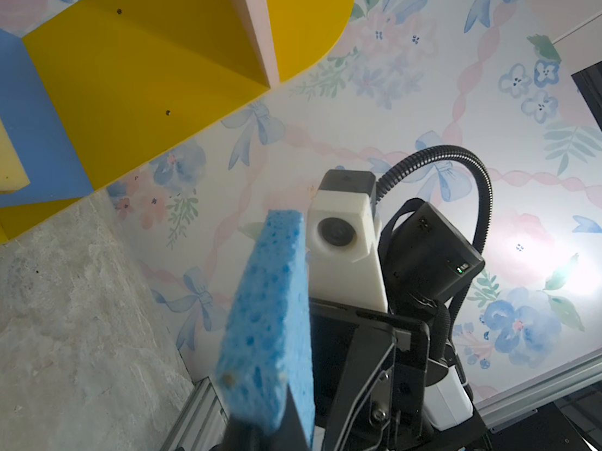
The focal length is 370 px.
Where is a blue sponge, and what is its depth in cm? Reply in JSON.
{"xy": [264, 358], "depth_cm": 7.6}
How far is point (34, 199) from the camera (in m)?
0.360
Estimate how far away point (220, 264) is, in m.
0.828
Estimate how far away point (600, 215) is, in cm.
71.4
